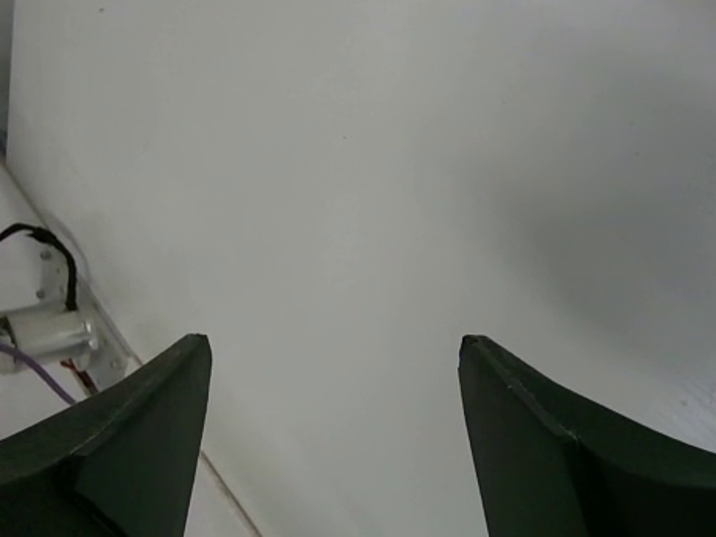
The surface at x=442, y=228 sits 0.32 metres from the camera.
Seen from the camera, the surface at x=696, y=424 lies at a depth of 0.25 metres.
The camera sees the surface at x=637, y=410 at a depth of 0.27 metres.
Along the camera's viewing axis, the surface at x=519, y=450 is 0.10 metres out.
